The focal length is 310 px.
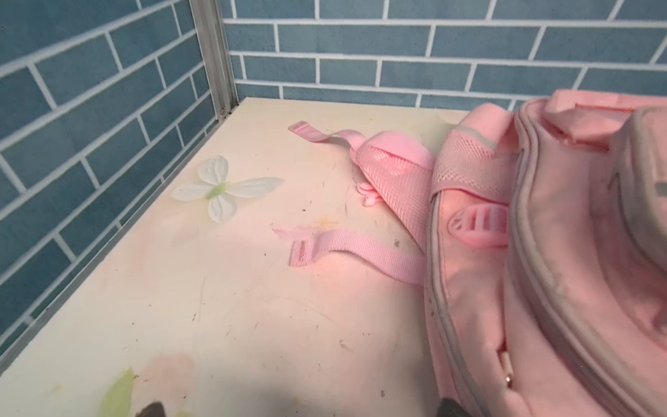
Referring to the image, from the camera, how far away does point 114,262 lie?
0.821ft

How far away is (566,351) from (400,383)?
0.090 m

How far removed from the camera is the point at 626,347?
0.126m

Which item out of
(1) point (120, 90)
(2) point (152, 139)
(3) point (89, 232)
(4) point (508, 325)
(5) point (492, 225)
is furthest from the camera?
(2) point (152, 139)

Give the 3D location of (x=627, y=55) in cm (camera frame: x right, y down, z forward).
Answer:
(34.3, -16.7, 42.8)

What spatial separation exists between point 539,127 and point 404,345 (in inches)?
7.54

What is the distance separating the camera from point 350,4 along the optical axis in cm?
44.3

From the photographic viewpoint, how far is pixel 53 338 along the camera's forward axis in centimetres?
19.8

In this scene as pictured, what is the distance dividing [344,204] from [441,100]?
274 millimetres

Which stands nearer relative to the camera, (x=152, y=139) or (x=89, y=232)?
(x=89, y=232)

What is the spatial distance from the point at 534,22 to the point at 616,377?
1.392 ft

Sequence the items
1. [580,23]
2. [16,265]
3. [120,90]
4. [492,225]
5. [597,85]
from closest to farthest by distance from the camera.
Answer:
[492,225] → [16,265] → [120,90] → [580,23] → [597,85]

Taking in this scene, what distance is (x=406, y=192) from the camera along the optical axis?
0.315 meters

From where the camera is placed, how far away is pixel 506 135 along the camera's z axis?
319mm

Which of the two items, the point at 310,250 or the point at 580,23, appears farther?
the point at 580,23

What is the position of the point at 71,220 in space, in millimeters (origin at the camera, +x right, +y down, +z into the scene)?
(-262, 10, 283)

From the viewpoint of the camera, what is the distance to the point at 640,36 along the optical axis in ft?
1.366

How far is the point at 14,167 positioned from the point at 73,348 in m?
0.151

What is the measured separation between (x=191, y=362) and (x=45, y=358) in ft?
0.341

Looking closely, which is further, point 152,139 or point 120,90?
point 152,139

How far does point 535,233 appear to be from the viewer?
17.2cm

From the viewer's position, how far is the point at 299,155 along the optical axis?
37.7cm

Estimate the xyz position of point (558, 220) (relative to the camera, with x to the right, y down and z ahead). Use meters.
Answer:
(0.116, 0.007, 0.177)
